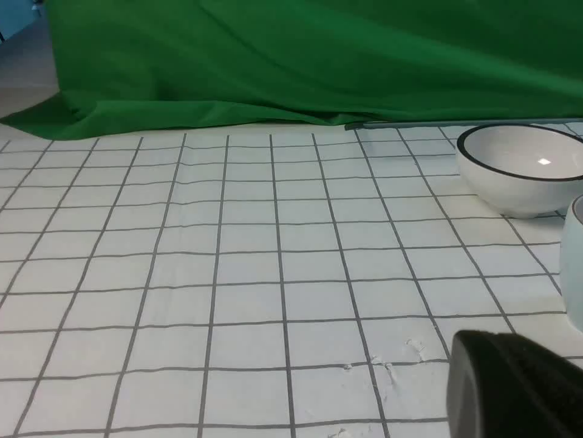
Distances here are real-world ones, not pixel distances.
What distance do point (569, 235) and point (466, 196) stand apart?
0.17 metres

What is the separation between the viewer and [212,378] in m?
0.31

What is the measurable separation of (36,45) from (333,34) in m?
0.59

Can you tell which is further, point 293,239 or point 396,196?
point 396,196

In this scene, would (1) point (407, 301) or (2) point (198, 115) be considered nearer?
(1) point (407, 301)

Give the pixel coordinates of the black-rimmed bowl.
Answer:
(529, 167)

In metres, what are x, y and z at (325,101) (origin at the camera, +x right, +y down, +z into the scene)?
(0.039, -0.133, 0.624)

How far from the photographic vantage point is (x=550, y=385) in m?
0.09

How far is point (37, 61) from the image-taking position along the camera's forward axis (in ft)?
2.81

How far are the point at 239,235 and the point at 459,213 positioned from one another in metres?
0.19

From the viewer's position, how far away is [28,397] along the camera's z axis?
300mm

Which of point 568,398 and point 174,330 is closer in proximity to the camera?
point 568,398

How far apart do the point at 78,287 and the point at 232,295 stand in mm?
109

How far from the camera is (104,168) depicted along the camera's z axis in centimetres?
54.3

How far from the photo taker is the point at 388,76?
2.008 ft

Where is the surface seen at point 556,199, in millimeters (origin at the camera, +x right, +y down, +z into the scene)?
(200, -14, 417)

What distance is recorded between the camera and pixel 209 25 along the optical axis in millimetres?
575

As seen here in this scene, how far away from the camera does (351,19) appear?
1.922 ft
